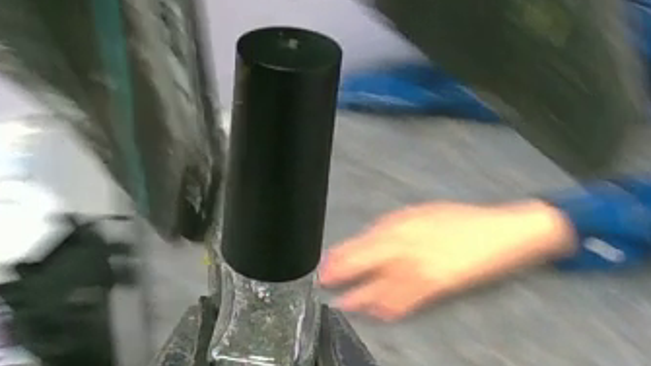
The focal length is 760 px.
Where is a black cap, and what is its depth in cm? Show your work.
Location: (288, 71)
Edge pixels: (270, 281), (291, 27)
Apparent span = √((291 - 270)² + (281 - 27)²) = 255 px
Real span ≈ 3.8 cm
Distance from the camera = focal length · real span / apparent span = 760 · 3.8 / 255 = 11.3 cm
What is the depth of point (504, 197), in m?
0.699
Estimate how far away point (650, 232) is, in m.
0.609
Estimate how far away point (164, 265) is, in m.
0.664
